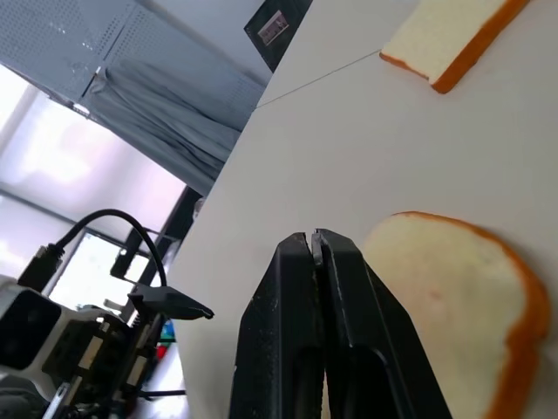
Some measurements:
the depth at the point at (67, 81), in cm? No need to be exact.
About 114 centimeters.
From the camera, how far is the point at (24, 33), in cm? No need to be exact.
About 109 centimeters.
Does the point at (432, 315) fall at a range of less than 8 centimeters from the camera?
Nope.
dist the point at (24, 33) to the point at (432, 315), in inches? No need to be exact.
About 56 inches.
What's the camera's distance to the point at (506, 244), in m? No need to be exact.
About 0.14 meters.
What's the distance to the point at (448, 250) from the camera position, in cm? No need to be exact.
About 15 centimeters.
